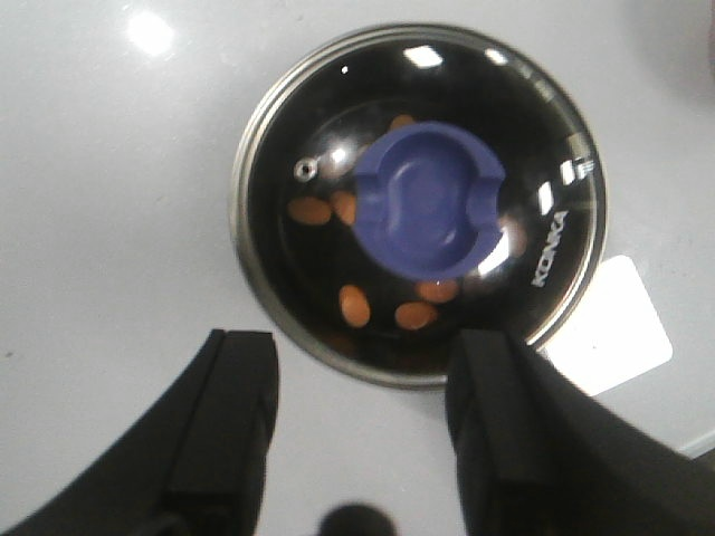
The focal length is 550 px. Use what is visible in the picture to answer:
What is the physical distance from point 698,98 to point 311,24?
0.806ft

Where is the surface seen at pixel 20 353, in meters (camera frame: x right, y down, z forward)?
(-0.209, 0.068, 0.342)

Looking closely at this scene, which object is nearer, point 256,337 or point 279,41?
point 256,337

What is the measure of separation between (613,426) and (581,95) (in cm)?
30.7

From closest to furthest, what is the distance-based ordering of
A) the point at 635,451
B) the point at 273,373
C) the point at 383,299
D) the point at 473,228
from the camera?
the point at 635,451 < the point at 273,373 < the point at 473,228 < the point at 383,299

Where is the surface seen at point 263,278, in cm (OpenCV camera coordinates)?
(-4.4, 1.6, 25.2)

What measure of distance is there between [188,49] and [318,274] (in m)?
0.161

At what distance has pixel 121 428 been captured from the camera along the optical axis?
34.3 cm

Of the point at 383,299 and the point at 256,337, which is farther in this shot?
the point at 383,299

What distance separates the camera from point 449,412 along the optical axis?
4.46 inches

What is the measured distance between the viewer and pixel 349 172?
331mm

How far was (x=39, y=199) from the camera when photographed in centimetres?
34.2

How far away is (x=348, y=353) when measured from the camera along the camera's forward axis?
0.846ft

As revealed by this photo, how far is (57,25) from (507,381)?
35.8 cm

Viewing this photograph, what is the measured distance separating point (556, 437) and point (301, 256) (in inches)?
10.11

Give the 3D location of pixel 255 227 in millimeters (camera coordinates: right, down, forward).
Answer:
(-48, -7, 256)

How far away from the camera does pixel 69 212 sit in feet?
1.122

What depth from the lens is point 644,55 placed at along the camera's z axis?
0.344m

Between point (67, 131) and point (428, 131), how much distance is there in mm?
251

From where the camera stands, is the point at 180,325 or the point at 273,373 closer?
the point at 273,373

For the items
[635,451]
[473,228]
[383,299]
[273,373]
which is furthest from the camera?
[383,299]

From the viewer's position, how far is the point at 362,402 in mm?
341

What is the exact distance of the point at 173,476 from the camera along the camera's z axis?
75mm
